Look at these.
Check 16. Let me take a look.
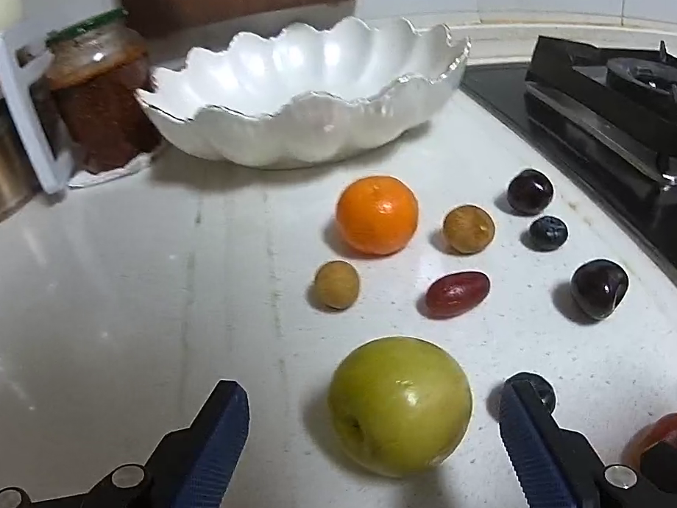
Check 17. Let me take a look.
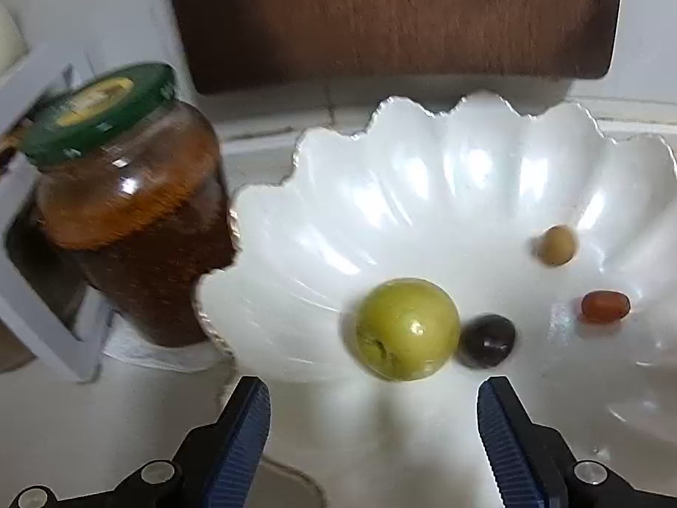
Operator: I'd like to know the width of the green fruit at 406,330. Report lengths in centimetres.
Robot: 5.2 centimeters
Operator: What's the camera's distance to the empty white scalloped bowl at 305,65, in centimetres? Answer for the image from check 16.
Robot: 46.2 centimeters
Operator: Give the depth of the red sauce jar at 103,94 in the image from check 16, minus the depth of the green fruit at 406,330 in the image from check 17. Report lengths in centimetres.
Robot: 12.9 centimeters
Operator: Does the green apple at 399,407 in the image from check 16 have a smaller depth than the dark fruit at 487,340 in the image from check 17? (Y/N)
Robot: Y
